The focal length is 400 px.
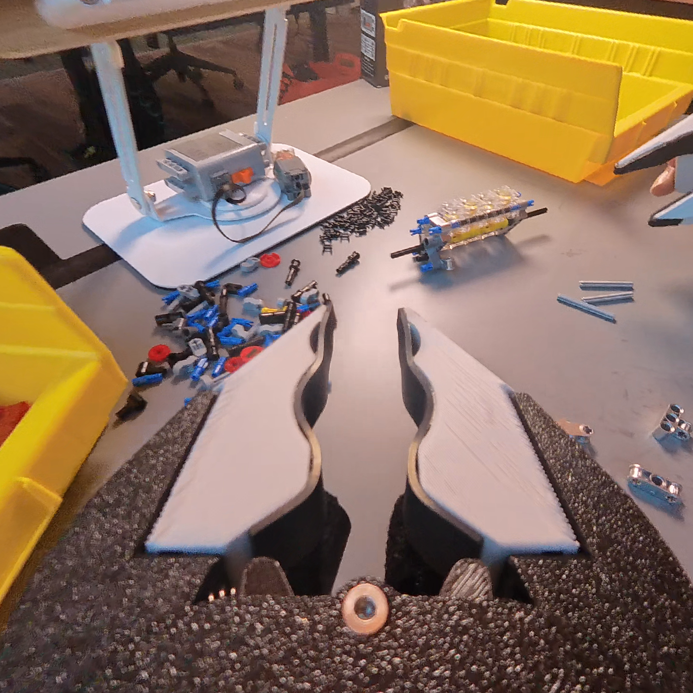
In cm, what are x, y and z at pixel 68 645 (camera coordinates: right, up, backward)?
(-3.6, -3.9, -5.3)

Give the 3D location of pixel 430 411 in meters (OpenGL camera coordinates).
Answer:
(0.021, -0.016, -0.096)

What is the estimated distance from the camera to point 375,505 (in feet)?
0.627

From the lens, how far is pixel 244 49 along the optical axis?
3107mm

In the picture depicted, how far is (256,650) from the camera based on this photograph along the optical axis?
0.048m

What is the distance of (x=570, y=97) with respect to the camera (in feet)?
1.148

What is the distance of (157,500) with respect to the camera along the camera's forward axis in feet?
0.236

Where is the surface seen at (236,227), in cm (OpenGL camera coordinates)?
(-9.2, 10.0, -35.1)

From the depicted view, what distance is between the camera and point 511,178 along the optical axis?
1.337 feet

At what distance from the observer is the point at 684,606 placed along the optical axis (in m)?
0.052

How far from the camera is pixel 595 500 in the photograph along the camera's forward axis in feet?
0.220

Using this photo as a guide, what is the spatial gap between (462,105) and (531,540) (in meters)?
0.493

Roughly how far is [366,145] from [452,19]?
226 millimetres

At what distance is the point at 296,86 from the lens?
5.948 ft

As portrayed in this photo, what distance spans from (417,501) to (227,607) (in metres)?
0.034
